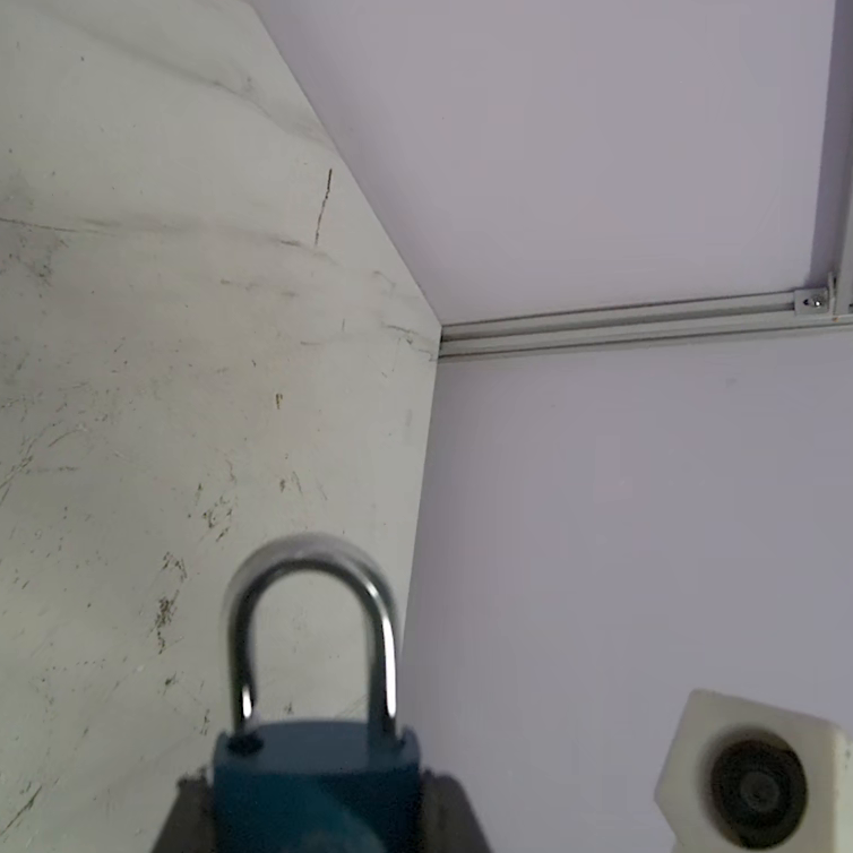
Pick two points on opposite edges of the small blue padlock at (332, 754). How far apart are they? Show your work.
Real span ≈ 2.4 cm
Opposite edges: (214, 754), (419, 754)
Span in the image = 419 - 214 = 205 px
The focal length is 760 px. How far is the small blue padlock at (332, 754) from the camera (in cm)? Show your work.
Depth = focal length · real span / span in the image = 760 · 2.4 / 205 = 8.9 cm
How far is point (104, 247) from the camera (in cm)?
39.5
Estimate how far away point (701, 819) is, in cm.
16.1
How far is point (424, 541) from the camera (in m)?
0.83
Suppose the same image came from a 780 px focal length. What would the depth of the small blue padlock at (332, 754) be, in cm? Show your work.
Depth = focal length · real span / span in the image = 780 · 2.4 / 205 = 9.1 cm
